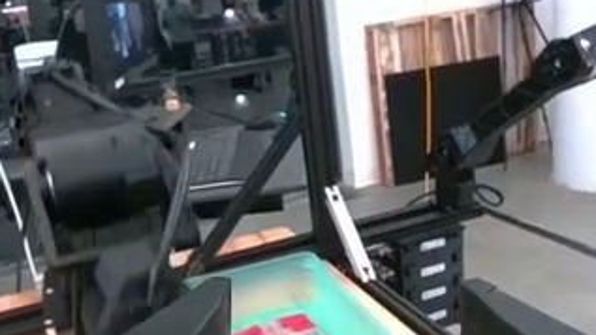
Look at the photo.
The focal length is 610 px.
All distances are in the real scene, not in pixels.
What is the distance between the point at x=463, y=111 and the point at x=561, y=2, measured point to point?
0.78 m.
Say the depth of the point at x=463, y=111.
3.70 m.
How far away from the viewer does the point at x=486, y=61 sit?
3.65 m.
Is the distance from the camera to the point at x=561, y=2 smaller than the distance from the camera to the point at x=149, y=221?
No.
Measure how far the point at x=448, y=317 and the point at x=149, y=221 are from each other.
0.80 m.
whether the point at x=448, y=317 is farther from the viewer than the point at x=376, y=93
No.
